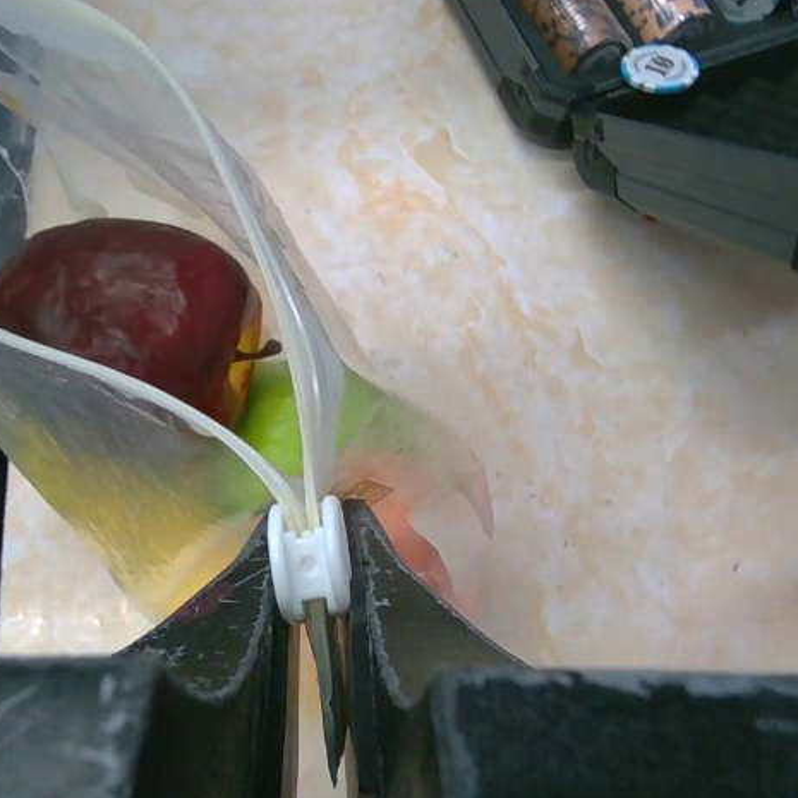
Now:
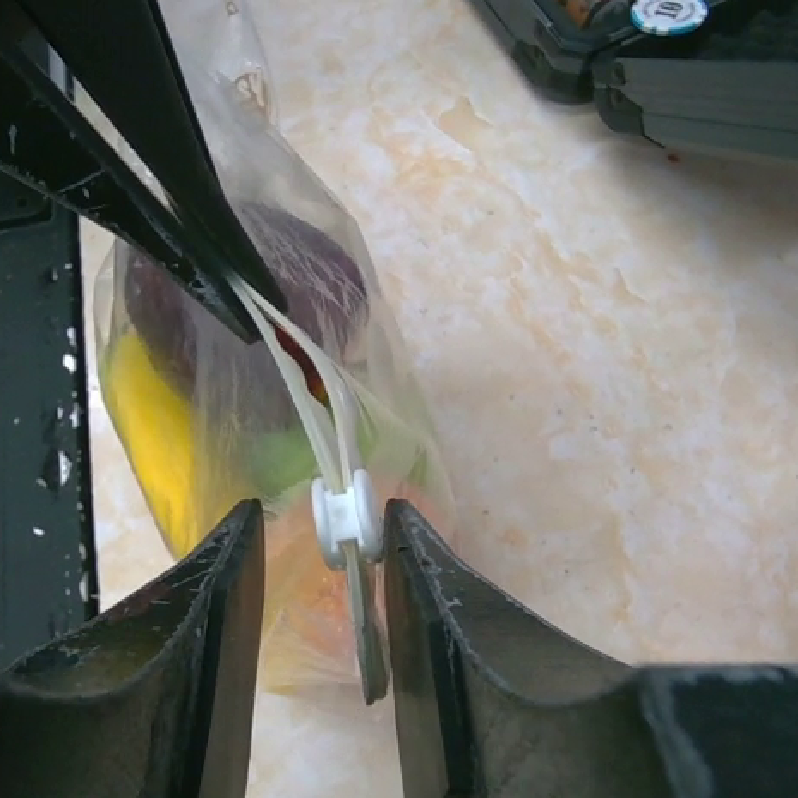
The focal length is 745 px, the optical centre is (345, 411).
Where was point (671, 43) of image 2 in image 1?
[656, 103]
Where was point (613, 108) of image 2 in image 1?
[589, 164]
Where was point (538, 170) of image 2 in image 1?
[509, 215]
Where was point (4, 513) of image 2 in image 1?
out of view
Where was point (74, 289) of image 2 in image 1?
hidden
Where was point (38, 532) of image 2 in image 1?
out of view
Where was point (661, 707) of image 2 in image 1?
on the gripper
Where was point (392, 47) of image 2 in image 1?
[376, 66]
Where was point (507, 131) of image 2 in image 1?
[483, 170]
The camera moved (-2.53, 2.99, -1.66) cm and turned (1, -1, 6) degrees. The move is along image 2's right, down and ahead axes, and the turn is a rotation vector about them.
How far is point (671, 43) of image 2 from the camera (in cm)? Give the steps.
In image 1: (656, 103)
Lens distortion: small
Without the rotation = (656, 103) rotated by (-1, 1, -6) degrees = (636, 85)
Shift in y = 85 − 43 = 42 px
Pixels from centre = 85 − 411 = -326 px
Depth = (focal length × move down − pixels from centre × move ahead) ÷ shift = (745 × 2.99 − (-326) × (-1.66)) ÷ 42 = (2227.55 − 541.16) ÷ 42 = 1686.39 ÷ 42 = 40.2 cm
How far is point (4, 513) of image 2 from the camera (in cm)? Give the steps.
In image 1: out of view, so can't triangulate
Estimated depth ≈ 38.3 cm
